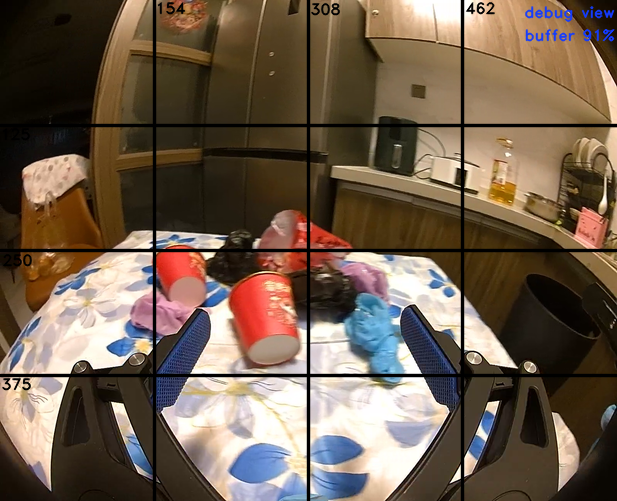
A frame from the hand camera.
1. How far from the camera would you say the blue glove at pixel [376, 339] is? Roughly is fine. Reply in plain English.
From the viewpoint of this photo, the blue glove at pixel [376, 339] is 22 cm away.
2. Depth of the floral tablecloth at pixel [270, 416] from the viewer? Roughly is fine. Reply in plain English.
The distance from the camera to the floral tablecloth at pixel [270, 416] comes out to 16 cm.
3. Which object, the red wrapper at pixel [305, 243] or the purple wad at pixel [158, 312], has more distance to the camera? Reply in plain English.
In terms of distance to the camera, between the red wrapper at pixel [305, 243] and the purple wad at pixel [158, 312] the larger belongs to the red wrapper.
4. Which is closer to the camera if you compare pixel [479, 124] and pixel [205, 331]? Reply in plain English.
Weighing pixel [479, 124] against pixel [205, 331] for camera distance, the nearer is pixel [205, 331].
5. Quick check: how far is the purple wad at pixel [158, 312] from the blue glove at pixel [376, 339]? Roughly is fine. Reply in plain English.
Taking depth into account, the purple wad at pixel [158, 312] and the blue glove at pixel [376, 339] are 24 cm apart.
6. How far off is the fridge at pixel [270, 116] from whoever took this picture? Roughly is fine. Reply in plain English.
The depth of the fridge at pixel [270, 116] is 85 cm.
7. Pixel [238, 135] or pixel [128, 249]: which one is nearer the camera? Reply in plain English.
Between pixel [238, 135] and pixel [128, 249], the one that comes first in depth is pixel [128, 249].
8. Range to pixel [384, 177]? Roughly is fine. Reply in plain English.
Pixel [384, 177] has a depth from the camera of 83 cm.
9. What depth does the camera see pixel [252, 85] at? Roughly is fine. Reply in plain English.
The z-distance from the camera to pixel [252, 85] is 85 cm.
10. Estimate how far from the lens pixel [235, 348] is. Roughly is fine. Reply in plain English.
Pixel [235, 348] appears at a camera distance of 23 cm.
